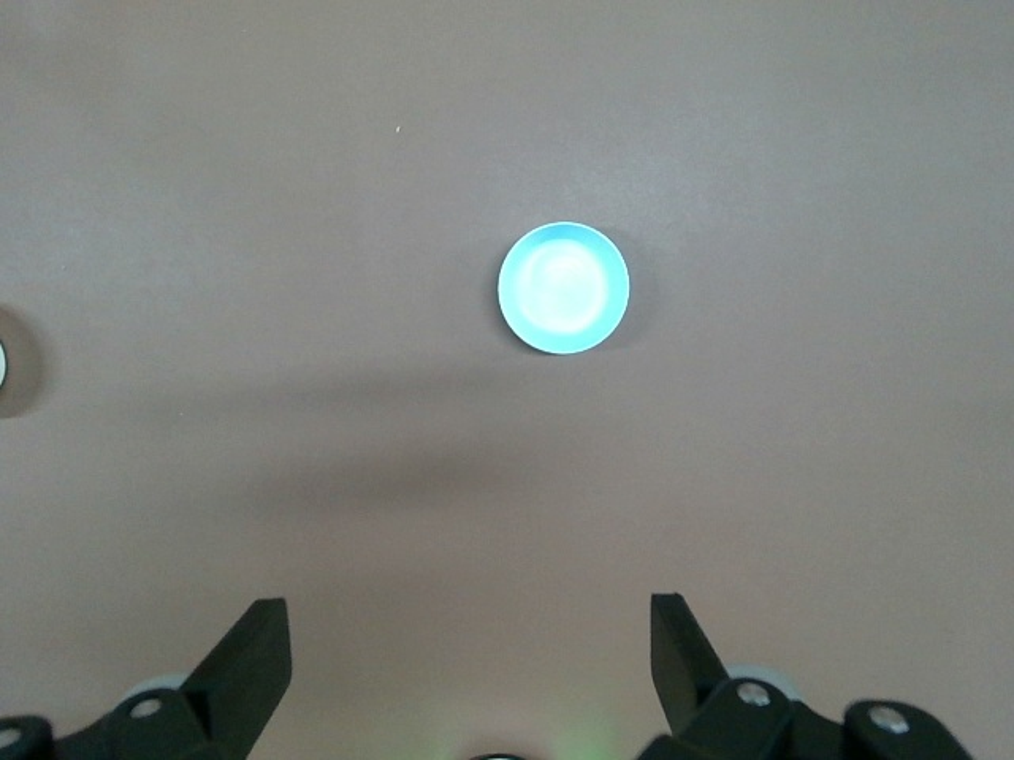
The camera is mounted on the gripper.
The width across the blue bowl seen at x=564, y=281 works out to 4.8 inches.
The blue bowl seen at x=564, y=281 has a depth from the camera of 23.2 inches.
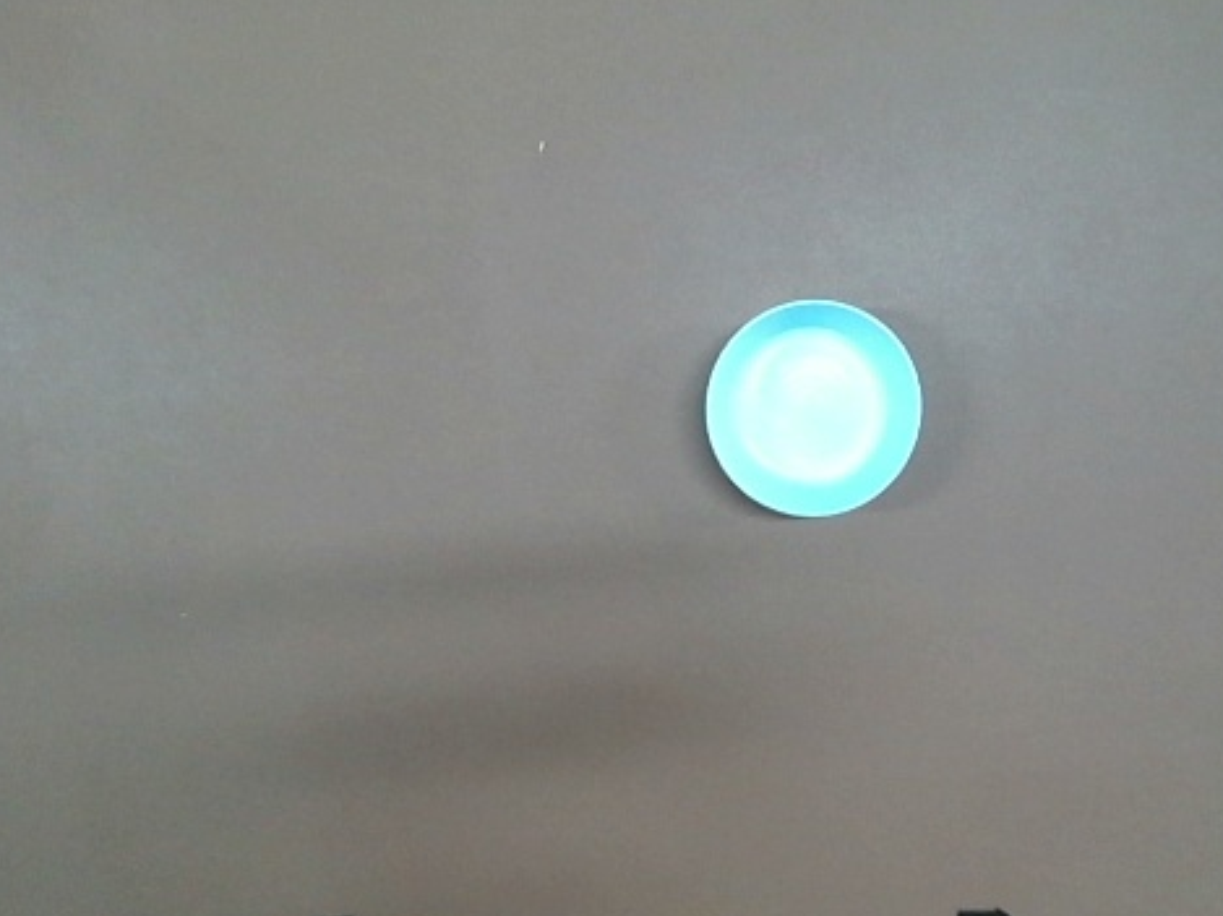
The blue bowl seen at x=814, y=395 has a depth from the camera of 23.2 inches.
